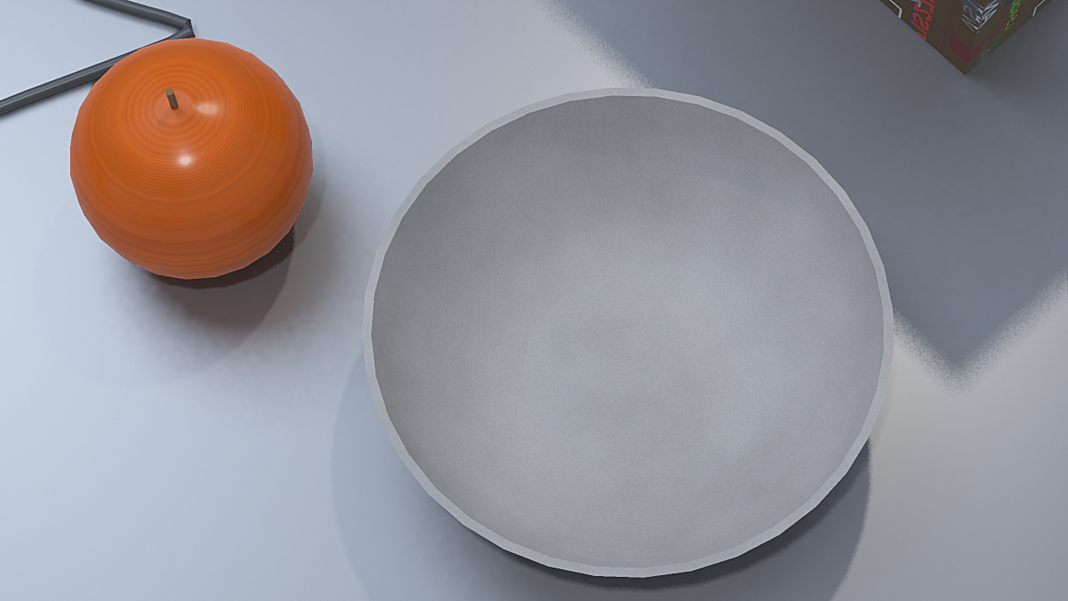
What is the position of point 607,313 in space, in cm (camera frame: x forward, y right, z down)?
(85.2, 2.5, 0.4)

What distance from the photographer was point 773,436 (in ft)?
2.711

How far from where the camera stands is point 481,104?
2.918ft

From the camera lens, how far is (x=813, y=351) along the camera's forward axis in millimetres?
832

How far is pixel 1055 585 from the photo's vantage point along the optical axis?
0.815 m

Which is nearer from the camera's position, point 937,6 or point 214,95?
point 214,95

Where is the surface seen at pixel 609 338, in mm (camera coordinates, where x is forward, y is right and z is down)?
(848, 25, 13)

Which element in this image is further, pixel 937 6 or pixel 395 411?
pixel 937 6

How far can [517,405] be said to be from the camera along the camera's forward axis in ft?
2.754

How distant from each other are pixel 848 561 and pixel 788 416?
0.051 metres

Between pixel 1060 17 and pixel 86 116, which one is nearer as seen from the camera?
pixel 86 116

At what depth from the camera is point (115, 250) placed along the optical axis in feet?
2.737

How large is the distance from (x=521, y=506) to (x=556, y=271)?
89mm

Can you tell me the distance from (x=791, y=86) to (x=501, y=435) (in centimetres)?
16.7

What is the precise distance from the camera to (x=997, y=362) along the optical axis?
846mm

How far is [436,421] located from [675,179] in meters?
0.118

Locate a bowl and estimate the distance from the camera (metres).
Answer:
[627,332], 0.849 metres

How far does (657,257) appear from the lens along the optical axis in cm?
85.9
